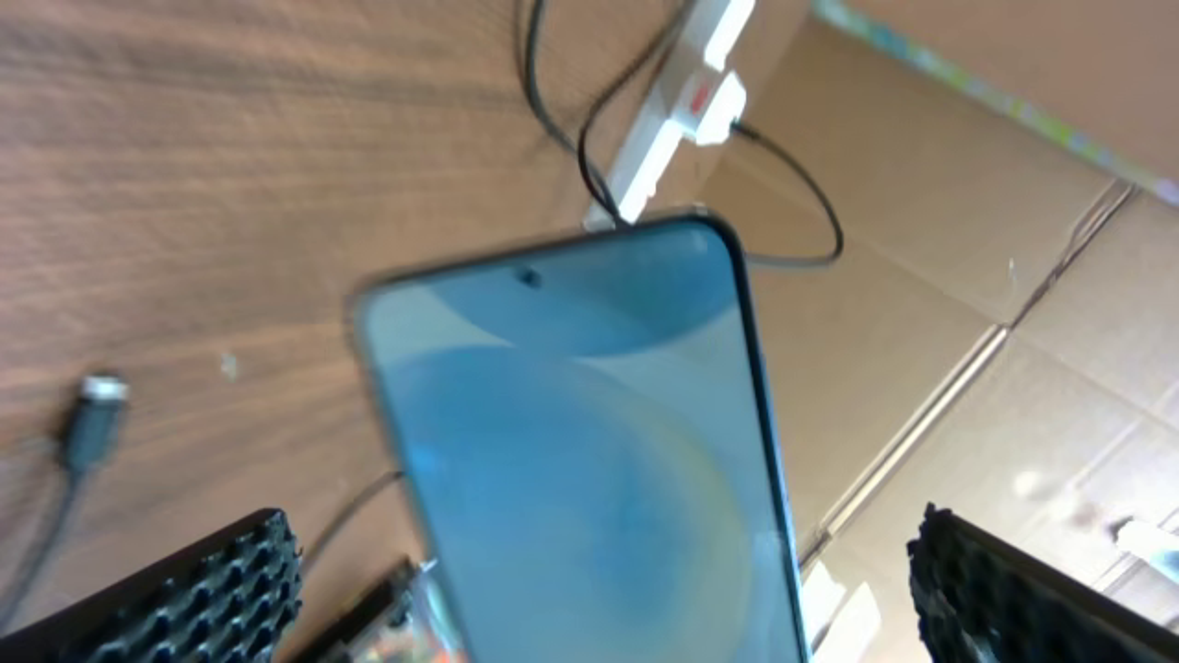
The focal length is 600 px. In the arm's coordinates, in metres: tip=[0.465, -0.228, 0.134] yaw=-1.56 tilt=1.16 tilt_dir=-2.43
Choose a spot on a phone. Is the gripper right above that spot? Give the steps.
Phone: pixel (562, 356)
Where the gripper would land: (11, 120)
Error right in the image ≈ 0.027 m
Error up in the image ≈ -0.015 m
Image right, in the arm's axes = (cos(yaw), sin(yaw)) = (cos(-1.56), sin(-1.56)) = (0.011, -1.000)
Image up, in the arm's axes = (-sin(yaw), cos(yaw)) = (1.000, 0.011)
Move = error right × image right + error up × image up = 0.027 × (0.011, -1.000) + (-0.015) × (1.000, 0.011) = (-0.015, -0.027) m
Target = tip + move = (0.465, -0.228) + (-0.015, -0.027) = (0.450, -0.255) m
Distance to move = √((-0.015)² + (-0.027)²) = 0.031 m
Lined up (within 0.02 m)? 0.031 ≥ 0.02, so no
